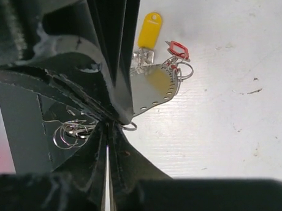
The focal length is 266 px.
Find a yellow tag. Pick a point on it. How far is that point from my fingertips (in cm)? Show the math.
Where the fingertips would meet: at (108, 126), depth ≈ 14.9 cm
Yellow tag: at (149, 30), depth ≈ 32.9 cm
Ahead = object depth - fingertip depth = 32.9 - 14.9 = 18.0 cm
Right of the fingertips ≈ 5.0 cm
Down from the fingertips ≈ -9.8 cm
Straight-line distance = √(ahead² + right² + down²) = √(18.0² + 5.0² + (-9.8)²) = 21.1 cm
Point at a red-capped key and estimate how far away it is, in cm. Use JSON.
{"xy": [176, 49], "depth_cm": 33.1}
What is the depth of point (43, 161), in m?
0.416
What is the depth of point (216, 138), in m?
0.356
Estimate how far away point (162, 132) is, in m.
0.367
